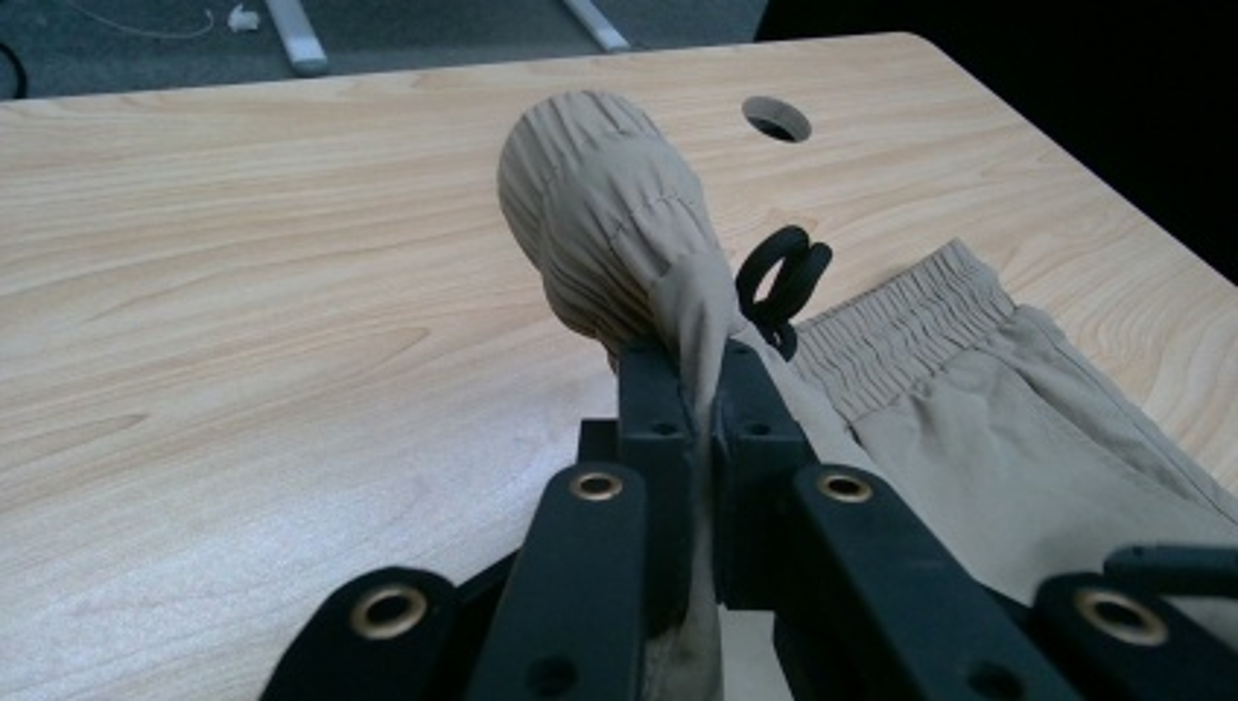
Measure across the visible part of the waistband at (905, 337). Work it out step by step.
Physical size ≈ 5.2 cm
Edge pixels: (875, 290), (930, 376)
Size in the image = √((930 - 875)² + (376 - 290)²) = 102 px
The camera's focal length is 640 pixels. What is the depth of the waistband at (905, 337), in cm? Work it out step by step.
Depth = focal length · physical size / size in the image = 640 · 5.2 / 102 = 32.6 cm
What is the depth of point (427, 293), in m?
0.27
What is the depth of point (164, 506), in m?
0.20
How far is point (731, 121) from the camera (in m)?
0.41
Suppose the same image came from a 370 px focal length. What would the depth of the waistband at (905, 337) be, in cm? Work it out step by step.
Depth = focal length · physical size / size in the image = 370 · 5.2 / 102 = 18.9 cm
